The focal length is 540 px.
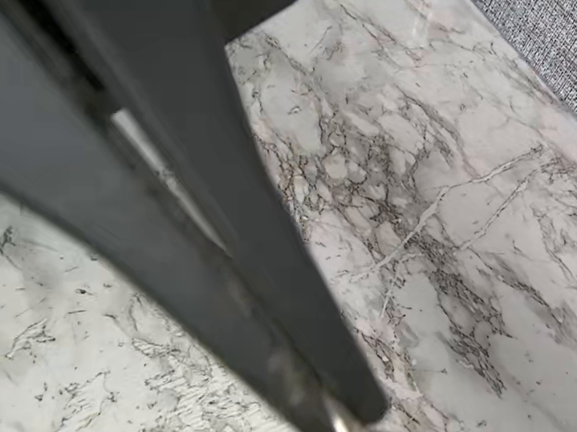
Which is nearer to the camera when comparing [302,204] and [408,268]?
[408,268]

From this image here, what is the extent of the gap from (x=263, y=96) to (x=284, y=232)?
540mm

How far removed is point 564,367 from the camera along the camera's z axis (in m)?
0.41

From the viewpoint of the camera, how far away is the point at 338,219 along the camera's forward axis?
19.69 inches

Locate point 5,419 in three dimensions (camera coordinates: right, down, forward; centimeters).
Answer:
(-16.3, 11.9, 38.3)

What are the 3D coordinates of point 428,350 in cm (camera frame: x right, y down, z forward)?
(11.2, 10.2, 42.0)

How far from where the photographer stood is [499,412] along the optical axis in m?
0.39

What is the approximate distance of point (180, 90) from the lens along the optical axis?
0.06 metres

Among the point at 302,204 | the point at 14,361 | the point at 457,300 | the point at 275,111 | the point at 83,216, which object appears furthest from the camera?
the point at 275,111

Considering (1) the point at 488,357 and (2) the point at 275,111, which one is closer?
(1) the point at 488,357

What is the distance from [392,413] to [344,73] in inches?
14.93

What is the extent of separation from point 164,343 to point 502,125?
16.87 inches

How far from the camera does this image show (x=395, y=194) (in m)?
0.53

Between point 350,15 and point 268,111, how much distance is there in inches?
8.34

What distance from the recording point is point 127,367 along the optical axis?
0.41 metres

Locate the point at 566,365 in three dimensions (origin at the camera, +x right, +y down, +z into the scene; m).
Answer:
(0.236, 0.120, 0.415)

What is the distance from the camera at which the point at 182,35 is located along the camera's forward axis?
64 mm

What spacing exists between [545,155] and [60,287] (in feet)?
1.59

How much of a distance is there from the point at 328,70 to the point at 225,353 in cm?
59.5

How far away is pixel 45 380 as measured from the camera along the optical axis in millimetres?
399

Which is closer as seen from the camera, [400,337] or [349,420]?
[349,420]

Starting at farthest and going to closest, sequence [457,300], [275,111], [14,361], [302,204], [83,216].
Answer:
[275,111], [302,204], [457,300], [14,361], [83,216]

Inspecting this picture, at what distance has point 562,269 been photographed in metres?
0.48
